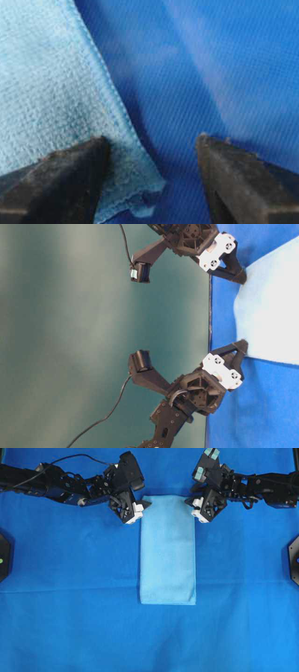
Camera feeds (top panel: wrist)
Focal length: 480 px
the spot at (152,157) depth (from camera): 15.6 centimetres
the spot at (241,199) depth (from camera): 10.1 centimetres
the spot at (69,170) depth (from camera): 11.5 centimetres
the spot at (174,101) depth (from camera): 15.9 centimetres
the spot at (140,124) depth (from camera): 15.8 centimetres
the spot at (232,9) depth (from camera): 16.3 centimetres
